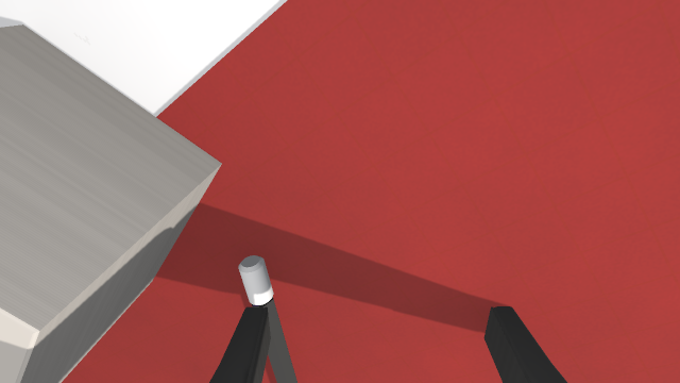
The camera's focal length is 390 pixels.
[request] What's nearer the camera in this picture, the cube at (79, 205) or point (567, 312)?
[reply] cube at (79, 205)
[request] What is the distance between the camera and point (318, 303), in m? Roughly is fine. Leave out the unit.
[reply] 0.11
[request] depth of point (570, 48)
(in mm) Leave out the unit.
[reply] 70
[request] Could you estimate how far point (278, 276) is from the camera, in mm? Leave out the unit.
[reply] 112
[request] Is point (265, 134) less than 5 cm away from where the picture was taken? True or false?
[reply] false
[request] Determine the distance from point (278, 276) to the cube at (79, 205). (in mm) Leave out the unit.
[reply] 57
